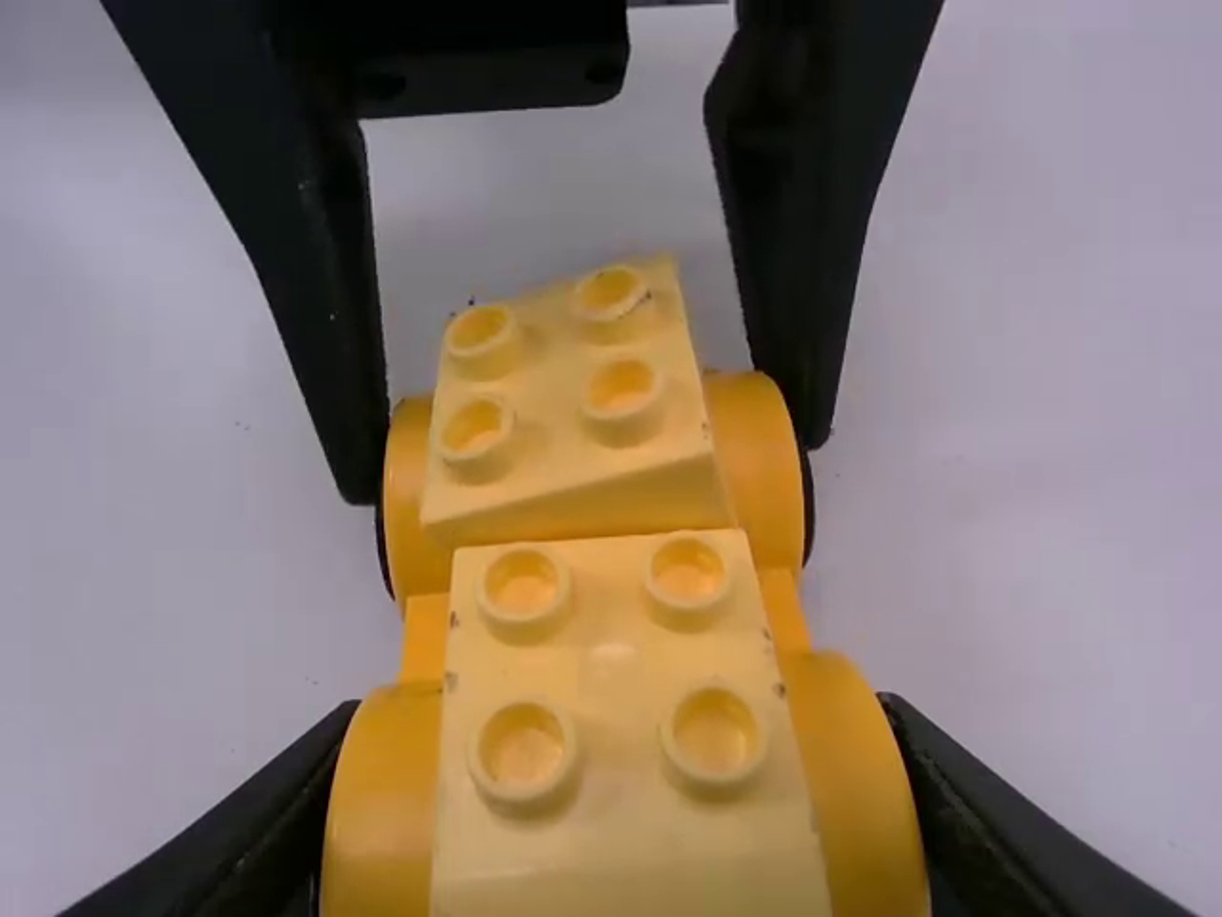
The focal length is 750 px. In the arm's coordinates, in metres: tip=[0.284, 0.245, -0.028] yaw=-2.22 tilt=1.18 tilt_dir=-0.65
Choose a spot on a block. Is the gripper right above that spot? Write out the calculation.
Block: pixel (621, 778)
Where the gripper would land: (618, 742)
Gap right in the picture ≈ 0.000 m
Gap up in the picture ≈ -0.014 m
Picture right, in the arm's axes = (cos(yaw), sin(yaw)) = (cos(-2.22), sin(-2.22)) = (-0.605, -0.797)
Picture up, in the arm's axes = (-sin(yaw), cos(yaw)) = (0.797, -0.605)
Move = gap right · picture right + gap up · picture up = 0.000 · (-0.605, -0.797) + (-0.014) · (0.797, -0.605) = (-0.011, 0.008) m
Goal = tip + move = (0.284, 0.245) + (-0.011, 0.008) = (0.273, 0.253) m
Distance to move = √((-0.011)² + 0.008²) = 0.014 m
Lined up (within 0.02 m)? 0.014 < 0.02, so yes
